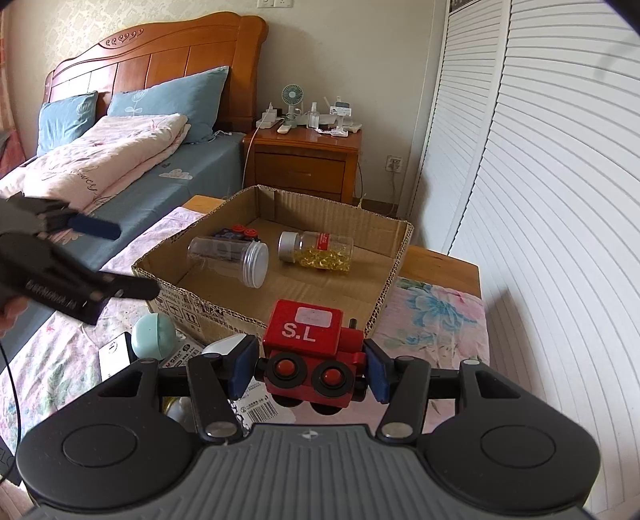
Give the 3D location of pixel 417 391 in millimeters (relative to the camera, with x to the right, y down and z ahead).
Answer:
(28, 31, 72)

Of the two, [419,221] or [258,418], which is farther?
[419,221]

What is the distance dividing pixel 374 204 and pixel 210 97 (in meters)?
1.044

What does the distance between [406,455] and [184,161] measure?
1133mm

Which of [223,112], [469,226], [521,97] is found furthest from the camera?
[223,112]

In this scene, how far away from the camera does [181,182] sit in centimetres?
84.1

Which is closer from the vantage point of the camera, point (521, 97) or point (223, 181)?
point (521, 97)

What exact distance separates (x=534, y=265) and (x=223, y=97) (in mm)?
1368

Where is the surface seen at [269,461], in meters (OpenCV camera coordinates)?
(-0.008, 0.034, 0.046)

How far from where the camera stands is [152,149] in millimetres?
902

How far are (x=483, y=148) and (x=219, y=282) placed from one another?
67.5 cm

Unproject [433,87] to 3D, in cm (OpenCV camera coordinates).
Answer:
(58.8, -89.5, 114.1)

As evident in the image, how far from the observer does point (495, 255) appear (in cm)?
53.1

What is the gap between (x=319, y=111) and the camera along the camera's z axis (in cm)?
130.0

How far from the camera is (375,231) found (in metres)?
0.415

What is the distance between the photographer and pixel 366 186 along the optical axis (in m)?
1.584

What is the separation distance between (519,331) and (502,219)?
236 mm

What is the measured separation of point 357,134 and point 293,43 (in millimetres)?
573

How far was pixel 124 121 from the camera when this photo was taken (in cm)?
100.9

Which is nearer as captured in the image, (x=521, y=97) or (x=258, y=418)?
(x=258, y=418)

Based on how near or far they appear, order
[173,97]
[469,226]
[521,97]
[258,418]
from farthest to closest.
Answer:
1. [173,97]
2. [469,226]
3. [521,97]
4. [258,418]

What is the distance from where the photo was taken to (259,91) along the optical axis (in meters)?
1.288

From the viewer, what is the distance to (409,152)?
1.415m
